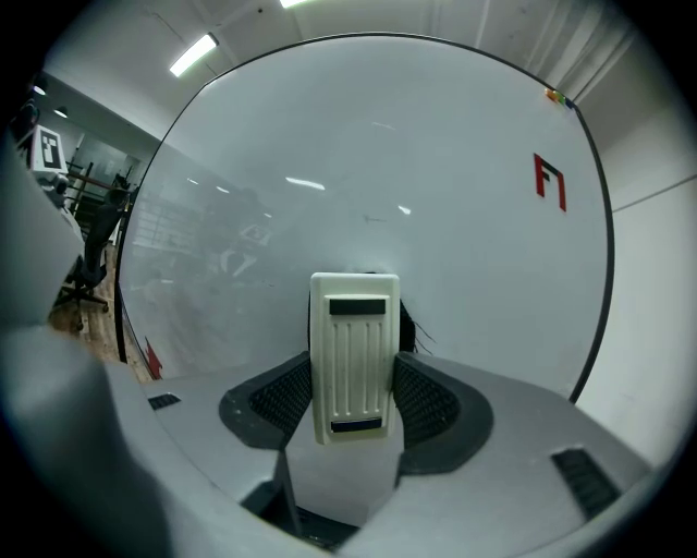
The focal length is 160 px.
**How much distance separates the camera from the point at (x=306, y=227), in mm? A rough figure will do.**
136 millimetres

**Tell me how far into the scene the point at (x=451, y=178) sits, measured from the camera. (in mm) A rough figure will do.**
115 millimetres

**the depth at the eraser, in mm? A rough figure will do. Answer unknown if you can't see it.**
91 millimetres

